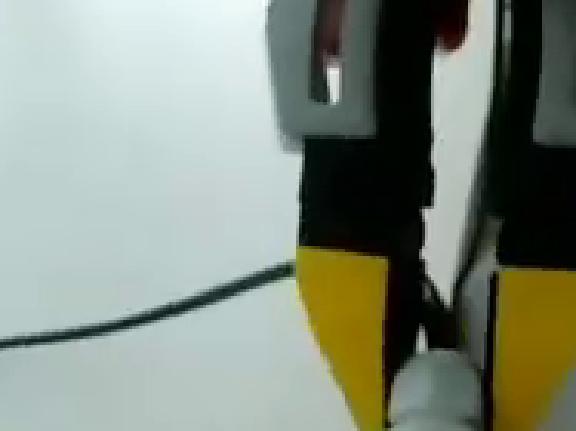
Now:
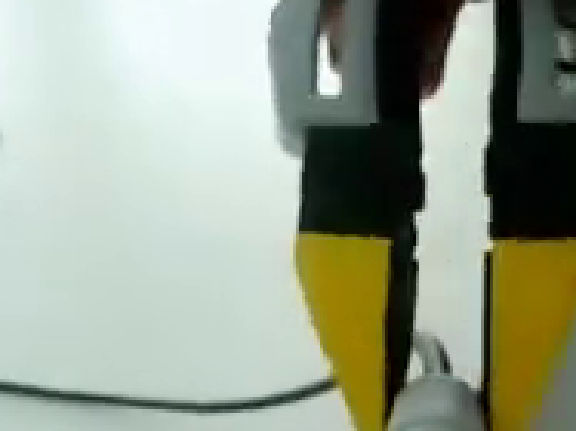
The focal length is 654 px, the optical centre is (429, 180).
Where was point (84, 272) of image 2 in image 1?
[39, 219]
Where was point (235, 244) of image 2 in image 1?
[193, 180]
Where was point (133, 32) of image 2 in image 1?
out of view
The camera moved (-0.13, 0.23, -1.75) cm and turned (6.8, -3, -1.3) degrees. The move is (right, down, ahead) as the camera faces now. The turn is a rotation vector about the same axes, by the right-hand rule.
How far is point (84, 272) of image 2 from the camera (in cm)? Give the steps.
Match in image 1: (39, 219)
Lens distortion: too large to triangulate
Depth ~ 39.0 cm
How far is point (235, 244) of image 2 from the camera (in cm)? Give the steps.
Match in image 1: (193, 180)
Lens distortion: too large to triangulate
Depth ~ 42.9 cm
